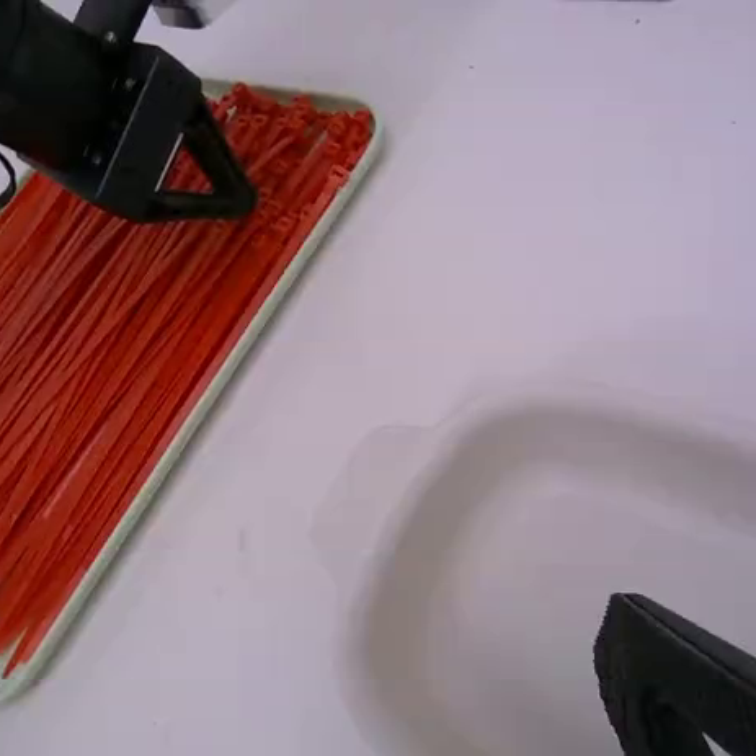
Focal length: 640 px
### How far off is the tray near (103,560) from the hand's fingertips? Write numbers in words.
Nine inches

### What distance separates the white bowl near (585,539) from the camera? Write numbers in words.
Nine inches

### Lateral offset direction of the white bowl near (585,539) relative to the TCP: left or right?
Right

